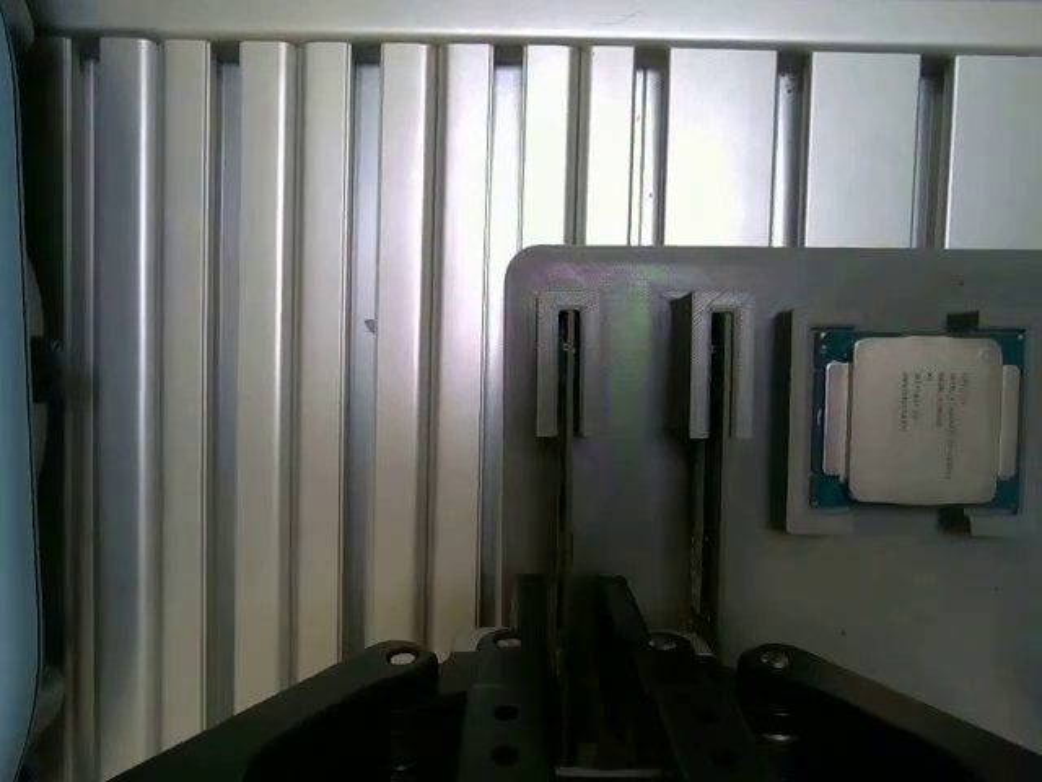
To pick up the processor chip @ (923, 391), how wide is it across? 3.8 cm.
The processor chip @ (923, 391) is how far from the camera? 15.9 cm.
